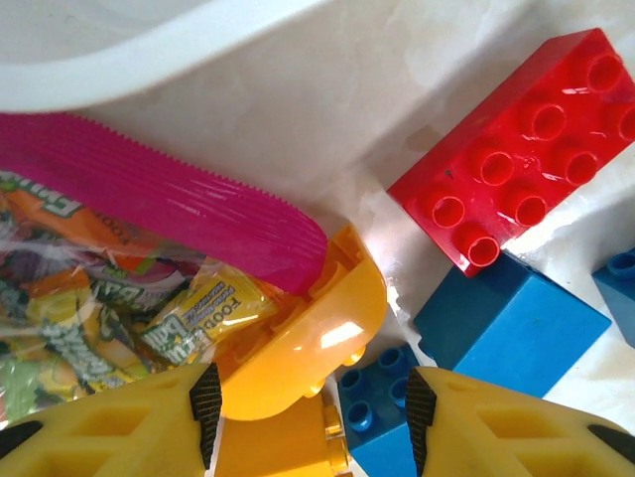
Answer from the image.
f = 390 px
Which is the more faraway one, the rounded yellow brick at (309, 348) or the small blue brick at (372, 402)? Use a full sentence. Of the two, the rounded yellow brick at (309, 348) and the small blue brick at (372, 402), the farther is the small blue brick.
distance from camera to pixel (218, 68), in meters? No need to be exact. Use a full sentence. Seen from the camera, pixel (218, 68) lies at a depth of 0.11 meters.
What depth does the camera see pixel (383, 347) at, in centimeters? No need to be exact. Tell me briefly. Pixel (383, 347) appears at a camera distance of 14 centimeters.
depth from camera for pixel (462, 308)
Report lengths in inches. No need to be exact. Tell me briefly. From the lens, pixel (462, 308) is about 5 inches away.
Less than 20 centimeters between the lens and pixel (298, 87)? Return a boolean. True
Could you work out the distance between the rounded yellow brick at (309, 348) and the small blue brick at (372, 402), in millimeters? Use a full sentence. Going straight from the rounded yellow brick at (309, 348) to the small blue brick at (372, 402) covers 40 millimeters.
